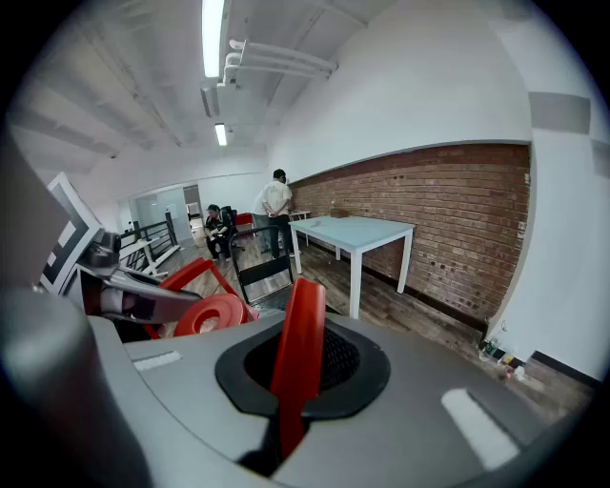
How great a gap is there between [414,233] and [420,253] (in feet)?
0.654

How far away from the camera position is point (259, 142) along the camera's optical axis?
161.92 inches

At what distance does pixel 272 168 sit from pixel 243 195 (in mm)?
1325

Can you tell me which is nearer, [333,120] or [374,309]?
[374,309]

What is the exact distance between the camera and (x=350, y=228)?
4.028ft

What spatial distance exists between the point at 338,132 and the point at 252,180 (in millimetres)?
3816

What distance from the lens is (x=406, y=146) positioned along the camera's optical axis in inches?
36.20

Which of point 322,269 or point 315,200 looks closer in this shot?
point 322,269

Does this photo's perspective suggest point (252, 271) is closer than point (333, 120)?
Yes

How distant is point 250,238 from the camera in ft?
13.679

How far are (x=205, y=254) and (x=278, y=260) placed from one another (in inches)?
115.59

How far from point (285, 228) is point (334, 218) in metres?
0.987

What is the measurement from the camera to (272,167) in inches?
166.11

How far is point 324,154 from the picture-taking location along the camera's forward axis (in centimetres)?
188.2

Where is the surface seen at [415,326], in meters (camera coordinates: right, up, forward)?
(0.902, -0.717, 0.945)

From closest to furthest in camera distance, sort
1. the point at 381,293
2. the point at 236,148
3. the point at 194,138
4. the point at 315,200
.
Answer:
1. the point at 381,293
2. the point at 315,200
3. the point at 194,138
4. the point at 236,148

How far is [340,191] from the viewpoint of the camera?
6.504ft

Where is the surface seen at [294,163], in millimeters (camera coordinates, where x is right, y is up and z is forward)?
(-276, 1629, 2764)

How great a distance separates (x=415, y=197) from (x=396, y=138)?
0.550 m

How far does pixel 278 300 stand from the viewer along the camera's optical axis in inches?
49.51

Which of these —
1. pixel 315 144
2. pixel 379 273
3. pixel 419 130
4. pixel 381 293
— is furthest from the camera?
pixel 315 144

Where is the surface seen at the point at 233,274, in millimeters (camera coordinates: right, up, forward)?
(-1199, -522, 2139)

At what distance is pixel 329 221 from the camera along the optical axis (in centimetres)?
162.2
